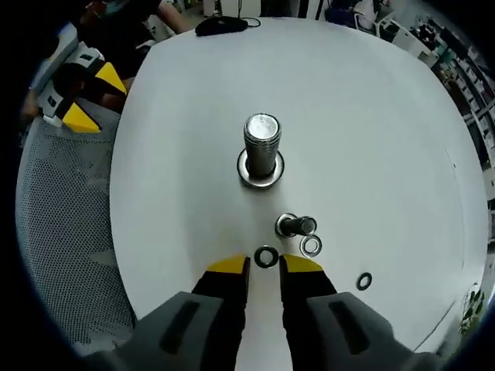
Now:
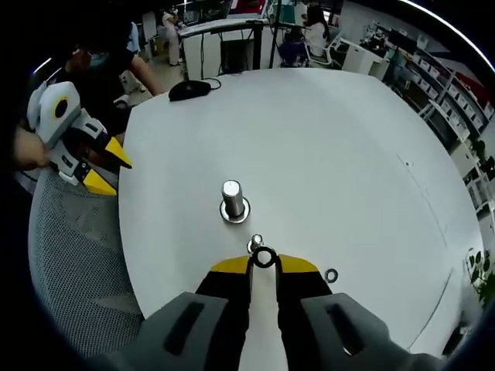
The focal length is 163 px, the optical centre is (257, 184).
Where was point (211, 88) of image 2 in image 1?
[248, 25]
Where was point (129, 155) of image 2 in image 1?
[136, 92]
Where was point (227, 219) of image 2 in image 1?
[245, 178]
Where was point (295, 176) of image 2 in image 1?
[348, 137]
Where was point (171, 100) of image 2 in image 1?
[198, 35]
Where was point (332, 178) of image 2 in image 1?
[390, 153]
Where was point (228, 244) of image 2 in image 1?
[242, 216]
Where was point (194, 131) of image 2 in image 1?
[221, 63]
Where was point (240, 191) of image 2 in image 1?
[278, 136]
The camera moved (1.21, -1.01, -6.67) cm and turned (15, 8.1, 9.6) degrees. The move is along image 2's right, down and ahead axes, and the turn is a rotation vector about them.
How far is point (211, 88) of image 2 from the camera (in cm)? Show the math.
Match in image 1: (248, 25)
Lens distortion: too large to triangulate
Estimated depth ≈ 35.9 cm
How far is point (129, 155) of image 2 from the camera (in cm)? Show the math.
Match in image 1: (136, 92)
Lens distortion: too large to triangulate
Estimated depth ≈ 24.9 cm
